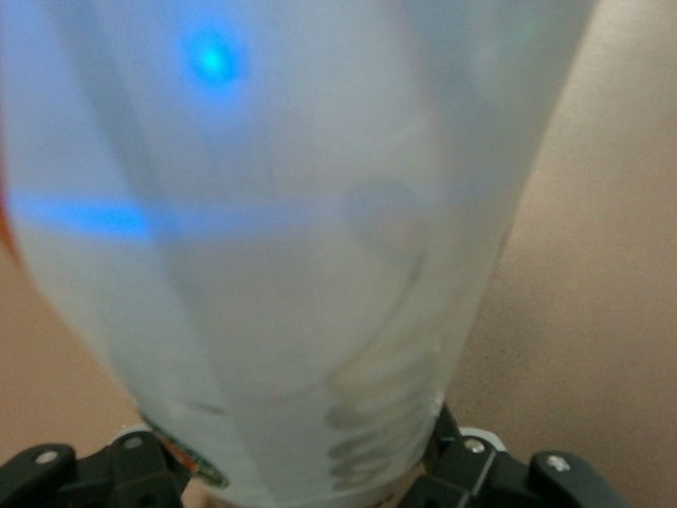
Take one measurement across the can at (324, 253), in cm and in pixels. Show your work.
True span ≈ 28.4 cm
Opposite edges: (21, 253), (500, 253)
Apparent span = 500 - 21 = 479 px
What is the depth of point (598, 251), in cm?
26.9
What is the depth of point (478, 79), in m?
0.241
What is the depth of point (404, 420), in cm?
14.3
